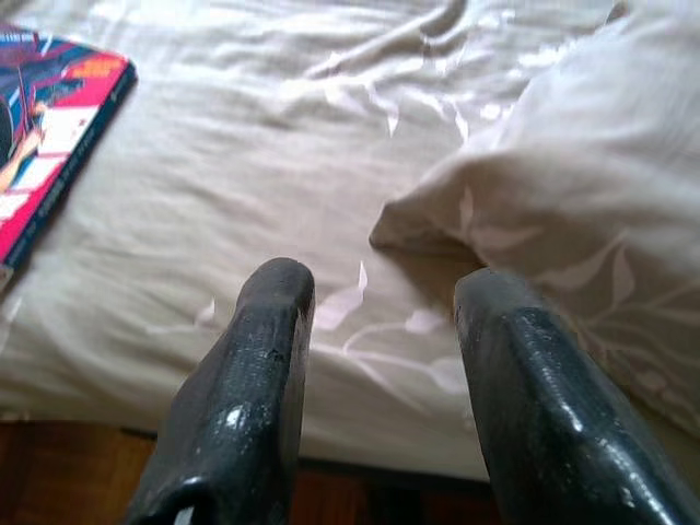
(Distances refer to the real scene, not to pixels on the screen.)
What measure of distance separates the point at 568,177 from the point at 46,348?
0.325 metres

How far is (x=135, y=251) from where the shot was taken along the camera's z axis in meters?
0.301

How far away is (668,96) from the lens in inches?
8.22

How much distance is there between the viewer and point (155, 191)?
316mm

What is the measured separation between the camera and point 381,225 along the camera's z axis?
0.288m

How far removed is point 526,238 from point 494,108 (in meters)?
0.162

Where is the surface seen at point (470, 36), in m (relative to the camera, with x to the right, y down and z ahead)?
(0.097, -0.187, 0.364)

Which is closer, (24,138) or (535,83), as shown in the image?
(535,83)

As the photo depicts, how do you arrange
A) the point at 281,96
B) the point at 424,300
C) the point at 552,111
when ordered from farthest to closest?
1. the point at 281,96
2. the point at 424,300
3. the point at 552,111

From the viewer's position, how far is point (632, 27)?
0.242m

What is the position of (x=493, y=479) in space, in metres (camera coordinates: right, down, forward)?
(0.024, 0.037, 0.074)

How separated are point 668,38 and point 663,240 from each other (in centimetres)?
11.7

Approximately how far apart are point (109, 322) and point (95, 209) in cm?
8.4

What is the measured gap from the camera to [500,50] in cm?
35.8

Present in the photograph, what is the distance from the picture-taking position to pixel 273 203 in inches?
12.28

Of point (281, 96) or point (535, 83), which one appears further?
point (281, 96)

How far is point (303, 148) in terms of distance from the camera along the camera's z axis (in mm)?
328

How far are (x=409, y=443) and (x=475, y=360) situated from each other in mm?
218

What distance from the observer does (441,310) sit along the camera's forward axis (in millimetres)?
282

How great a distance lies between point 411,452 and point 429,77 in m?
0.279

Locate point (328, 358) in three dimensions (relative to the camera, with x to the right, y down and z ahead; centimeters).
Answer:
(-1.6, 6.1, 27.6)

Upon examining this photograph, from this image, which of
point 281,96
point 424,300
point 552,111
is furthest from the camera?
point 281,96

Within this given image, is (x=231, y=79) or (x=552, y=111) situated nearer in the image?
(x=552, y=111)
